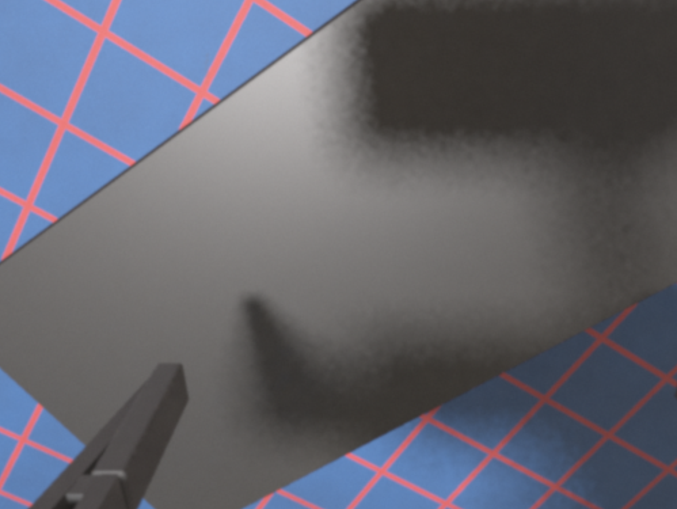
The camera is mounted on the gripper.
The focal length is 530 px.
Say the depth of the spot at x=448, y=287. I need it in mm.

Maybe 139 millimetres.

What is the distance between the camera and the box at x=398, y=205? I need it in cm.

13.1 centimetres or so.

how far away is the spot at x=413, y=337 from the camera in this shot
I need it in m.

I'd estimate 0.146 metres.

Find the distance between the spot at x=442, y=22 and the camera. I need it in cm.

It's about 11.3 centimetres away.

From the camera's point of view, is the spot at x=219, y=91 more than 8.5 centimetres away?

Yes.

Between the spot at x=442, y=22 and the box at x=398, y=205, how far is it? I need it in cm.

That's roughly 4.3 centimetres.

